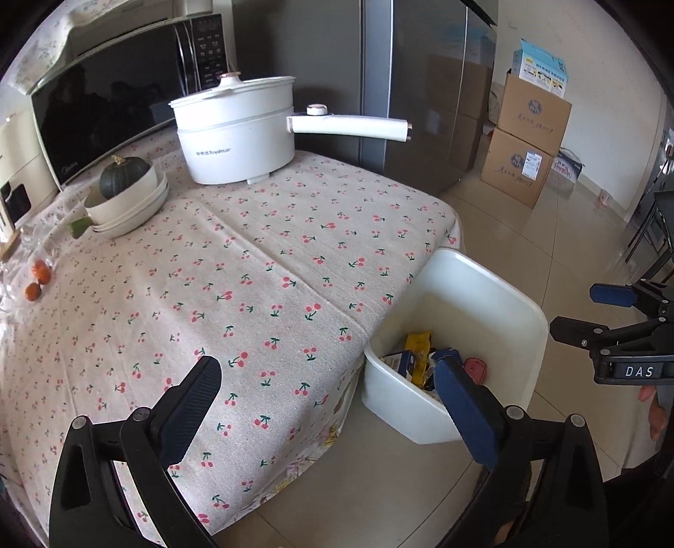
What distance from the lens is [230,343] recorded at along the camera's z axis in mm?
209

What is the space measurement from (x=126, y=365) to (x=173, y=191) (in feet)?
1.185

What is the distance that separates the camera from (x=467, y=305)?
389mm

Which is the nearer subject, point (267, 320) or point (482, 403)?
point (482, 403)

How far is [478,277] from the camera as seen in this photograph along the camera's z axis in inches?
13.64

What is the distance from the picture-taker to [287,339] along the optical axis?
0.212 m

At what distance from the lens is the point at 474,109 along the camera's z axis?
0.754 m

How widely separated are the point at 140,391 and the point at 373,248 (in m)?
0.289

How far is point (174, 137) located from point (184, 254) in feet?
1.311

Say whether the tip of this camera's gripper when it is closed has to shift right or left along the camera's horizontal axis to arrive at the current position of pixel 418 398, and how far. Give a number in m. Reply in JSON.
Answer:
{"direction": "right", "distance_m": 0.091}

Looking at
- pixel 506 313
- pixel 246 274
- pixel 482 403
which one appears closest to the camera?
pixel 482 403

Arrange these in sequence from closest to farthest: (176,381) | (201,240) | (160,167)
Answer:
(176,381)
(201,240)
(160,167)

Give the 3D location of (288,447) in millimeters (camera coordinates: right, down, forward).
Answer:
(-33, 132, 178)

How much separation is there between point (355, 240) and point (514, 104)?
3.962 ft

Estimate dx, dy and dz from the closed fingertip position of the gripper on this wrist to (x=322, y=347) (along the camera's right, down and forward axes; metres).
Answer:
(-0.006, 0.017, 0.076)

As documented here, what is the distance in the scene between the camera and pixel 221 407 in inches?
6.82

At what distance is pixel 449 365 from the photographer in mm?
94

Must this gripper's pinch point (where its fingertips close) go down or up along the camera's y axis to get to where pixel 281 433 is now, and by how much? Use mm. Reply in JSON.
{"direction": "down", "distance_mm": 76}

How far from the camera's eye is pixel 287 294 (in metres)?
0.242

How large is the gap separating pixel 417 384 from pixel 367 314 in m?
0.260

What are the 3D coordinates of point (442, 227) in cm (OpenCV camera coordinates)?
(15.1, -7.6, 31.7)

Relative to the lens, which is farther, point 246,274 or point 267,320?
point 246,274

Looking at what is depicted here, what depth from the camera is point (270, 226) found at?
32.2cm

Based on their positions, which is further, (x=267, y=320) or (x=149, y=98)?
(x=149, y=98)

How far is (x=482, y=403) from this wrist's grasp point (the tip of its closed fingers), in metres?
0.080

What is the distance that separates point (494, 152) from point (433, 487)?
1365mm

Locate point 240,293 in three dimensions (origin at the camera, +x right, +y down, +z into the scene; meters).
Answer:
(-0.089, 0.009, 0.246)
